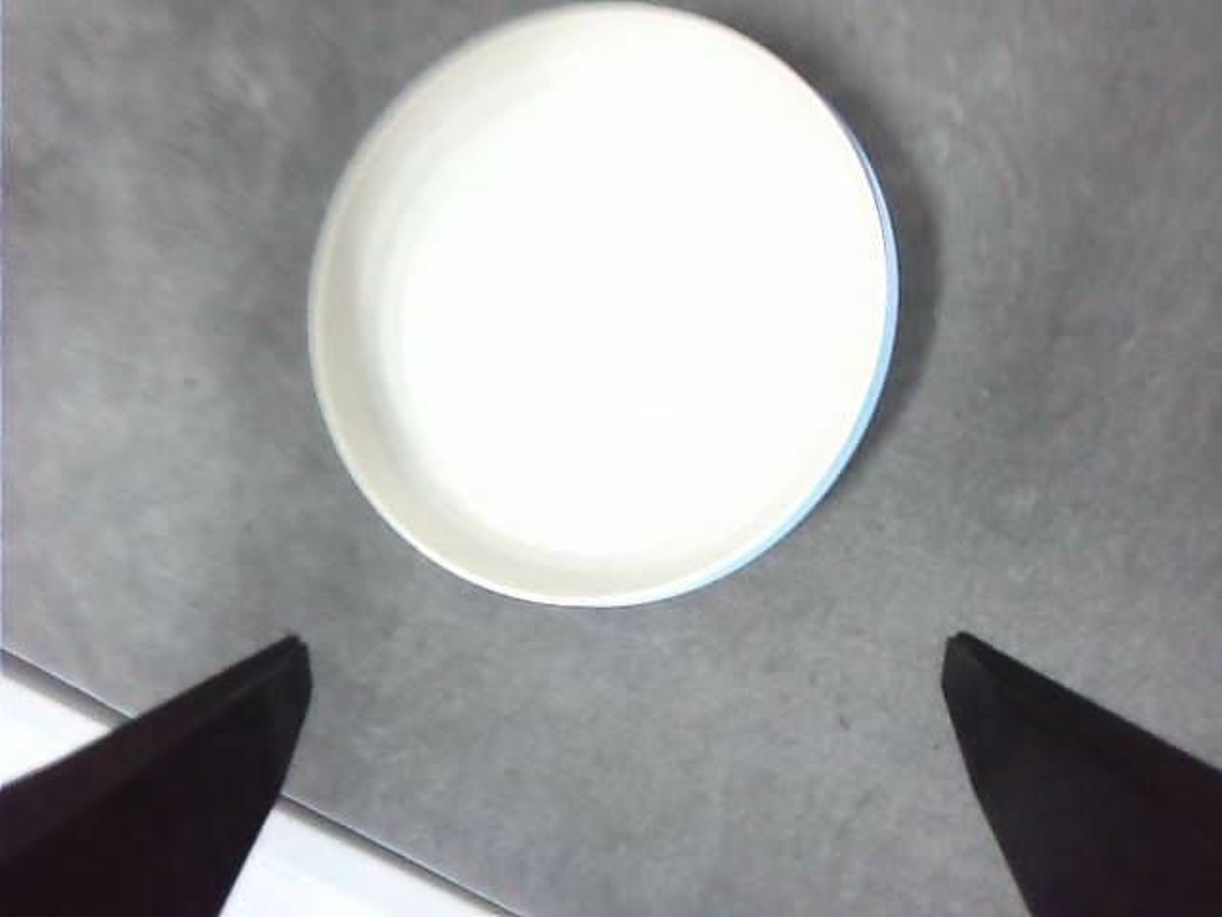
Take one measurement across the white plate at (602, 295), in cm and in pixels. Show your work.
Actual size ≈ 20.5 cm
Edge pixels: (372, 503), (829, 111)
Size in pixels = √((829 - 372)² + (503 - 111)²) = 602 px
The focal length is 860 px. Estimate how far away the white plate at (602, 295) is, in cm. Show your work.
Distance from the camera = focal length · actual size / size in pixels = 860 · 20.5 / 602 = 29.3 cm
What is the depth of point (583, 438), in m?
0.316
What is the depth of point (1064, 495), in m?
0.263
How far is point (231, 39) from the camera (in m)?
0.394
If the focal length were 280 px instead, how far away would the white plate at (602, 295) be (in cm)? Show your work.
Distance from the camera = focal length · actual size / size in pixels = 280 · 20.5 / 602 = 9.5 cm
